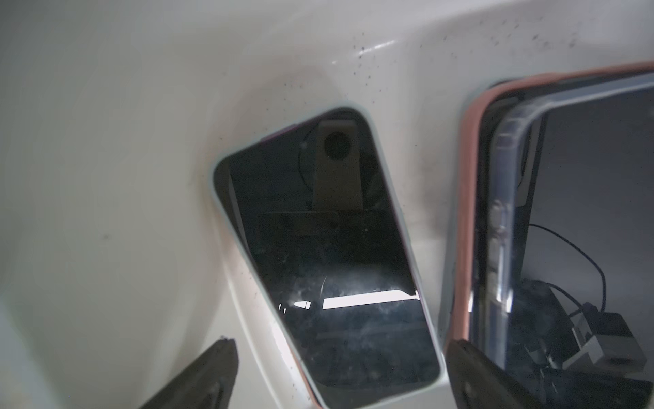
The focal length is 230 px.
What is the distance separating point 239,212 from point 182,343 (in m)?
0.09

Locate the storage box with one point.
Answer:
(106, 176)

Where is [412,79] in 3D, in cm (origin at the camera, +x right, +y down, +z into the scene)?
(3.5, -5.6, 10.2)

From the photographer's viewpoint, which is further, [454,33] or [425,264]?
[425,264]

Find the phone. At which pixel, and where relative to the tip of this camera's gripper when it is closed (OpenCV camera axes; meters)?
(318, 248), offset (-0.008, -0.033, 0.025)

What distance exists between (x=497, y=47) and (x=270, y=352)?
18.5 centimetres

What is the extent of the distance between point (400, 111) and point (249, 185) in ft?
0.26

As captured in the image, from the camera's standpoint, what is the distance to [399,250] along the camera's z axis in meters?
0.12

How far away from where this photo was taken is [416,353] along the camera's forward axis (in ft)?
0.46

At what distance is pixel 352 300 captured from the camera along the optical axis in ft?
0.42

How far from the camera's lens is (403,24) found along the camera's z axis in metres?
0.10

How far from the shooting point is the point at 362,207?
0.379ft

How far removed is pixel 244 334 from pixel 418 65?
15.6 cm

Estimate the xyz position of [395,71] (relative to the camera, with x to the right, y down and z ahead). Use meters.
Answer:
(0.028, -0.059, 0.101)

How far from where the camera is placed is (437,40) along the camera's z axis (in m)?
0.10

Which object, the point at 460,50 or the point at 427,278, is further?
the point at 427,278

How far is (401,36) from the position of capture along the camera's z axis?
9.7 centimetres

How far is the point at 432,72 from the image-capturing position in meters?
0.10
